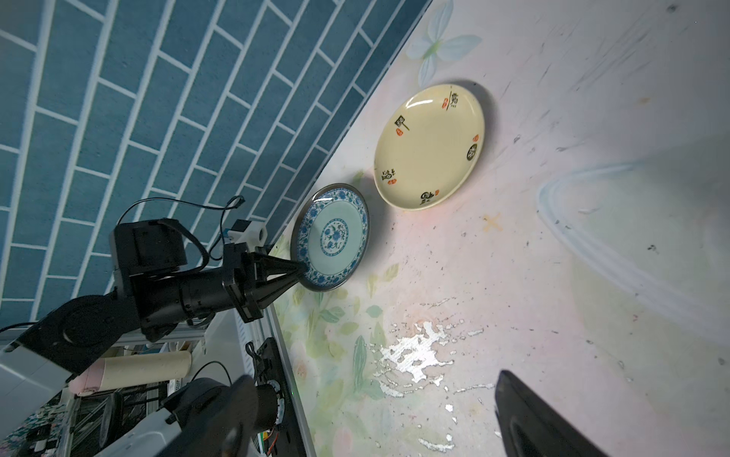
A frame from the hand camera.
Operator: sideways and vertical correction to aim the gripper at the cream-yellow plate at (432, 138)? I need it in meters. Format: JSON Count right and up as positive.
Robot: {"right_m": 0.082, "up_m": 0.044}
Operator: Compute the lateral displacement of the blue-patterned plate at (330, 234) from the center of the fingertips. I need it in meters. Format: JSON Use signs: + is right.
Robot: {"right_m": -0.055}
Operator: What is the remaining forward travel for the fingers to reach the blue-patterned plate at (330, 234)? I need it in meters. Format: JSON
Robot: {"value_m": 0.276}
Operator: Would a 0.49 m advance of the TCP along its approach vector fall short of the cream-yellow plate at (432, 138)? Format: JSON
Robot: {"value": false}
